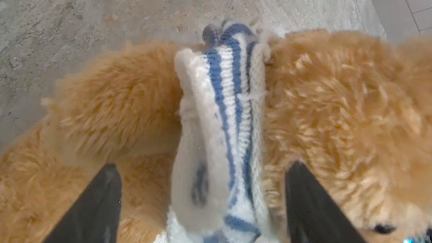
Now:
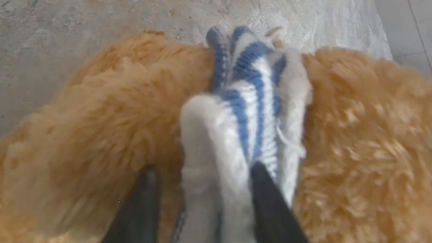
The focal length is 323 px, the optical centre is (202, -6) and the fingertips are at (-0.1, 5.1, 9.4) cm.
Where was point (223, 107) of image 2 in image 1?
[201, 57]
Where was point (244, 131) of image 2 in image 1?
[218, 76]
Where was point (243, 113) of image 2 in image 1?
[218, 65]
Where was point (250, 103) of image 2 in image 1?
[225, 59]
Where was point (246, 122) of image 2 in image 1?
[220, 71]
